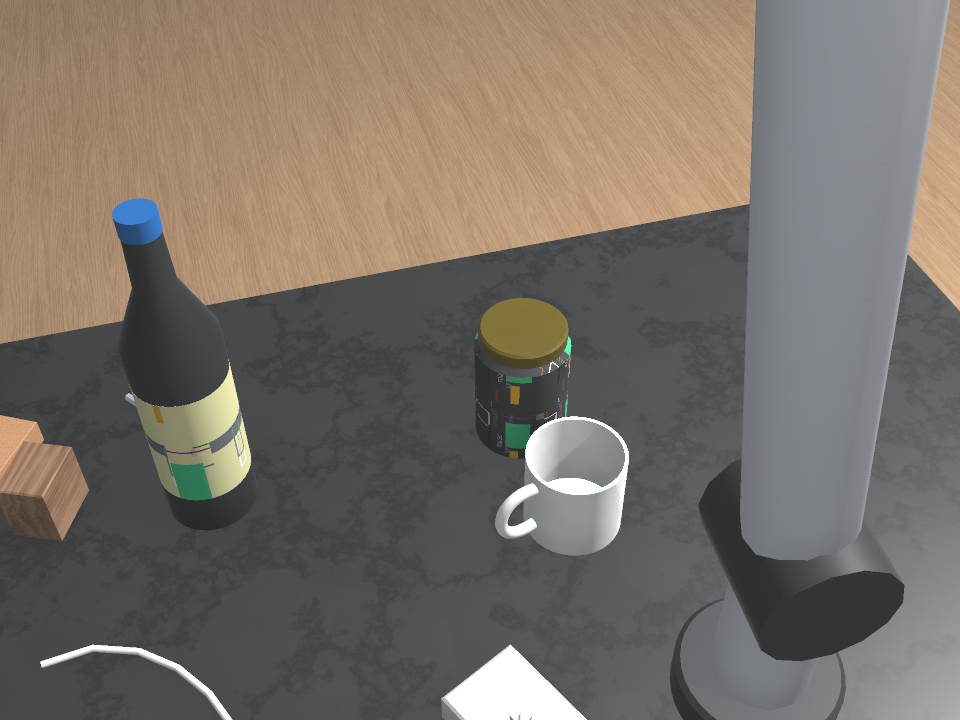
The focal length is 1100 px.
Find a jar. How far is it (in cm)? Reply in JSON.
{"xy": [519, 373], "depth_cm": 89.8}
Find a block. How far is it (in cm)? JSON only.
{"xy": [42, 490], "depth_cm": 87.8}
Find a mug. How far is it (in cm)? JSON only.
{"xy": [574, 468], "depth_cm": 94.5}
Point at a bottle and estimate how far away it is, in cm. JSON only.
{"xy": [181, 381], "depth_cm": 80.2}
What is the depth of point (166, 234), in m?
2.487
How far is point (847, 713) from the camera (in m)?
0.799
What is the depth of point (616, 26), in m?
3.176
